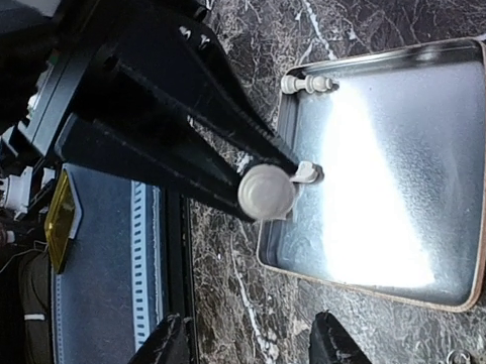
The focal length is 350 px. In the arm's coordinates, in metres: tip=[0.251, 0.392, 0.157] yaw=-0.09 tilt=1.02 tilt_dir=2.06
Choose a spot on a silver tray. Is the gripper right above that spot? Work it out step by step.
Silver tray: pixel (392, 224)
Spot straight below the gripper: (401, 292)
Gap right in the picture ≈ -0.003 m
Gap up in the picture ≈ 0.046 m
Picture right, in the arm's axes = (cos(yaw), sin(yaw)) = (cos(-0.09), sin(-0.09)) = (0.996, -0.090)
Picture up, in the arm's axes = (-sin(yaw), cos(yaw)) = (0.090, 0.996)
Move = gap right · picture right + gap up · picture up = -0.003 · (0.996, -0.090) + 0.046 · (0.090, 0.996) = (0.001, 0.046) m
Goal = tip + move = (0.251, 0.392) + (0.001, 0.046) = (0.252, 0.438) m
Length of the move = √(0.001² + 0.046²) = 0.046 m
Lined up (within 0.02 m)? 0.046 ≥ 0.02, so no
